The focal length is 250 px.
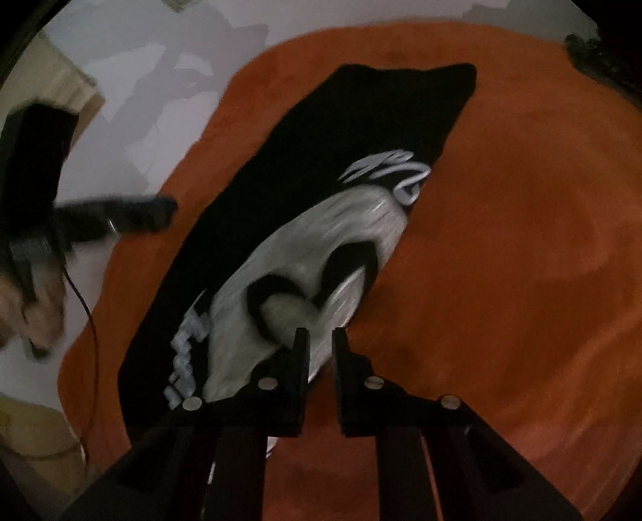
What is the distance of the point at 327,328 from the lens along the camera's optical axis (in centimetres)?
14.2

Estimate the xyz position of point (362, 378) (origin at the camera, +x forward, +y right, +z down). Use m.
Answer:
(0.086, 0.016, 0.041)

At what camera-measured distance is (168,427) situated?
0.185 feet

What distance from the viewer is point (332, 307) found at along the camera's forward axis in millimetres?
144

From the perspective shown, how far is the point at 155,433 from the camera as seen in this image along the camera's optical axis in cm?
5.3

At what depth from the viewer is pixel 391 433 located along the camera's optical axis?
61mm

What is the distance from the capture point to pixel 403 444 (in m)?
0.056

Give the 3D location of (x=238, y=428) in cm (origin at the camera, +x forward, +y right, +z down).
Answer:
(6.2, -2.5, 4.9)

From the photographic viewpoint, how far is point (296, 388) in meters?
0.082

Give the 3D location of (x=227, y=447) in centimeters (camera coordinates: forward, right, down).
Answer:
(5.3, -2.7, 5.1)

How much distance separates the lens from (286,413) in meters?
0.070

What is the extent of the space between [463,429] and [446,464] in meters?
0.013

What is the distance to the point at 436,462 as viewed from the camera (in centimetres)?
5.5
